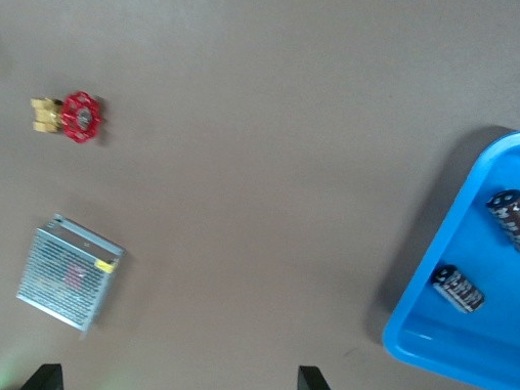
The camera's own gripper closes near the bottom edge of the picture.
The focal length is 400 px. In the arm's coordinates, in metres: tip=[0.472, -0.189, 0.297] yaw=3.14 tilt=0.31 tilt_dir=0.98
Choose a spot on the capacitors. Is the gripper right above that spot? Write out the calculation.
Capacitors: pixel (459, 289)
Spot straight below the gripper: (242, 201)
Offset right in the image ≈ 0.225 m
Offset up in the image ≈ -0.078 m
Image right, in the arm's axes = (cos(yaw), sin(yaw)) = (cos(3.14), sin(3.14)) = (-1.000, 0.002)
Image up, in the arm's axes = (-sin(yaw), cos(yaw)) = (-0.002, -1.000)
Move = offset right × image right + offset up × image up = 0.225 × (-1.000, 0.002) + (-0.078) × (-0.002, -1.000) = (-0.225, 0.078) m
Goal = tip + move = (0.472, -0.189) + (-0.225, 0.078) = (0.247, -0.111) m
Distance to move = √((-0.225)² + 0.078²) = 0.238 m
Lined up (within 0.02 m)? 0.238 ≥ 0.02, so no
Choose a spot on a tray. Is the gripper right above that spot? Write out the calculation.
Tray: pixel (417, 335)
Spot straight below the gripper: (242, 201)
Offset right in the image ≈ 0.204 m
Offset up in the image ≈ -0.152 m
Image right, in the arm's axes = (cos(yaw), sin(yaw)) = (cos(3.14), sin(3.14)) = (-1.000, 0.002)
Image up, in the arm's axes = (-sin(yaw), cos(yaw)) = (-0.002, -1.000)
Move = offset right × image right + offset up × image up = 0.204 × (-1.000, 0.002) + (-0.152) × (-0.002, -1.000) = (-0.204, 0.152) m
Goal = tip + move = (0.472, -0.189) + (-0.204, 0.152) = (0.268, -0.037) m
Distance to move = √((-0.204)² + 0.152²) = 0.254 m
Lined up (within 0.02 m)? 0.254 ≥ 0.02, so no
